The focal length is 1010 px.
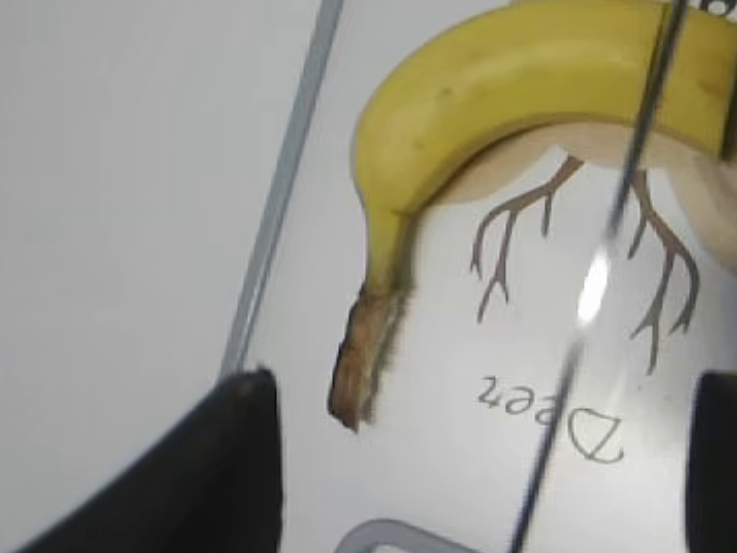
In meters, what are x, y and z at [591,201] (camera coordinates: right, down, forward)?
(0.066, -0.022, 0.296)

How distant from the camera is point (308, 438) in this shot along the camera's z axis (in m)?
0.336

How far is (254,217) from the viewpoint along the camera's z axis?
353mm

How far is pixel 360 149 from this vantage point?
304 mm

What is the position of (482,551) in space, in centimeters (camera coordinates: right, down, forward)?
(3.4, 8.1, 30.8)

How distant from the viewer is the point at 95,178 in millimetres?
385

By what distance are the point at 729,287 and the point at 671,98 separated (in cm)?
5.7

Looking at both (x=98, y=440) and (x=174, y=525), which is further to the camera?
(x=98, y=440)

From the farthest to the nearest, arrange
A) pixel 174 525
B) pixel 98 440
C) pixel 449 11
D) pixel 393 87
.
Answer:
pixel 98 440 → pixel 449 11 → pixel 393 87 → pixel 174 525

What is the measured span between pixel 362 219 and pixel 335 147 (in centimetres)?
2.7

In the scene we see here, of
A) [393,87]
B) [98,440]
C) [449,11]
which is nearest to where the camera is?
[393,87]

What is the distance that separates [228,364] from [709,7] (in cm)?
19.3

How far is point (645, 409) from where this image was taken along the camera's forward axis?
0.288 metres

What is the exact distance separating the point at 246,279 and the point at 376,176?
7.0 cm

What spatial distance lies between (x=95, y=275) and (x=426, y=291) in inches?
5.24

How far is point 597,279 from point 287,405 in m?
0.111

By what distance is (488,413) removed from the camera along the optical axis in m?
0.308

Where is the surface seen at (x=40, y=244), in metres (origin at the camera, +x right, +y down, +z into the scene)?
(-0.122, -0.013, 0.395)

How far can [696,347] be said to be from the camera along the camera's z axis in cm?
28.2

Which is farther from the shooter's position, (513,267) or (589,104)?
(513,267)

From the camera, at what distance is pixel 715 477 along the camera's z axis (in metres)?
0.108

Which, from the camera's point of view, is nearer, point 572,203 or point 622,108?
point 622,108

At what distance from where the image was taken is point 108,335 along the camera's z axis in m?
0.379
